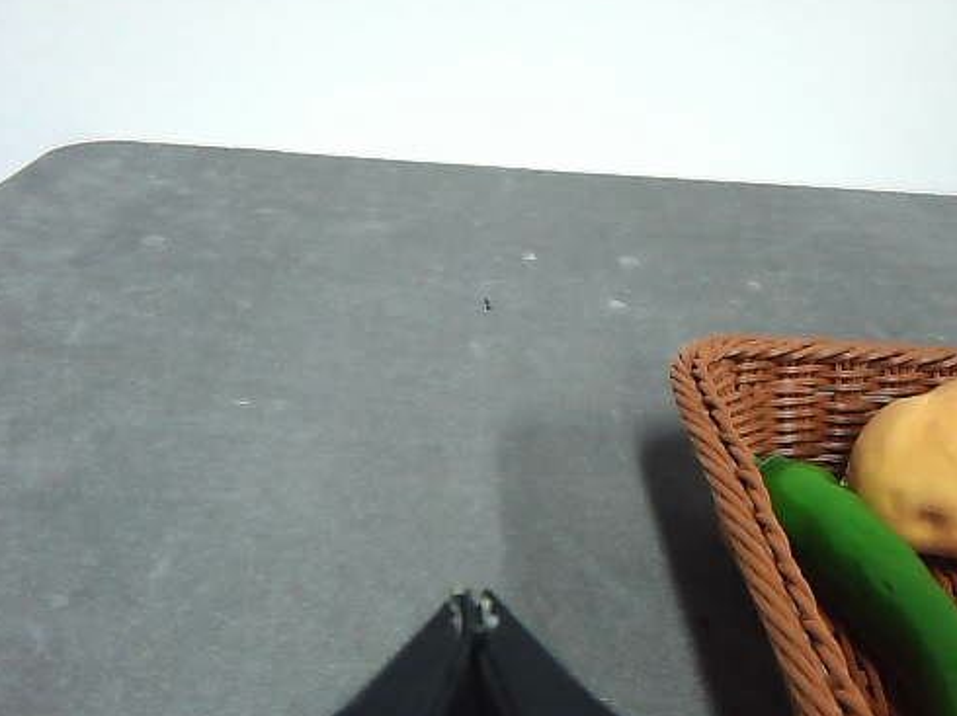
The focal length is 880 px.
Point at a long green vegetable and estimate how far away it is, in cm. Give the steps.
Pixel: (899, 605)
Edge pixels: (864, 646), (944, 594)
Apparent span = √((944 − 864)² + (646 − 594)²) = 95 px
Real span ≈ 2.9 cm
Distance from the camera = focal length × real span / apparent span = 880 × 2.9 / 95 = 26.9 cm
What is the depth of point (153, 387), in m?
0.417
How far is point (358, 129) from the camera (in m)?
0.731
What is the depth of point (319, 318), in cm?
49.0
